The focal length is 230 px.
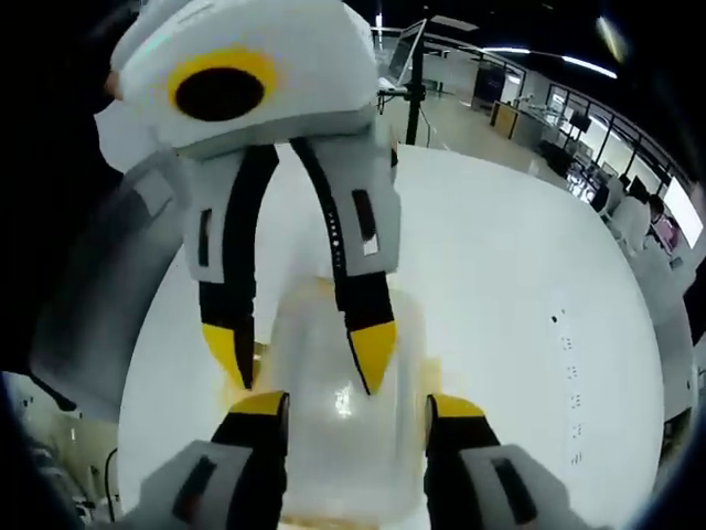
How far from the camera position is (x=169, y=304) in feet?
0.799

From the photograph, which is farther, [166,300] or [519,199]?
[519,199]

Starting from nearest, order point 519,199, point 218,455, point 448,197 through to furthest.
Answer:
point 218,455 < point 448,197 < point 519,199

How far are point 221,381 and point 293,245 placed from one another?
0.195 metres

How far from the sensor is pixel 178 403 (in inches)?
6.82

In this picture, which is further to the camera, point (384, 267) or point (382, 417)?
point (382, 417)

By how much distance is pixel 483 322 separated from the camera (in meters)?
0.241

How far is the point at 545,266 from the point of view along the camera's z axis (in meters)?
0.298

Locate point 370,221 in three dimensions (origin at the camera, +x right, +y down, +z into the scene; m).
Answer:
(0.006, -0.024, 0.088)

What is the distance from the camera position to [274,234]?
0.317 m

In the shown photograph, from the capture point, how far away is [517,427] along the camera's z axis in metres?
0.167

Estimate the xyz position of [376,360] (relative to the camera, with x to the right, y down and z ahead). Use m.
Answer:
(0.011, 0.037, 0.107)

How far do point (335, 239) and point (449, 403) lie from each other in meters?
0.089

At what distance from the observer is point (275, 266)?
28.2cm

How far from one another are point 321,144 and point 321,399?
0.658 ft

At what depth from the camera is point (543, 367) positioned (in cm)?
20.4

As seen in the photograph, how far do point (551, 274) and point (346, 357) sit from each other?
0.359m
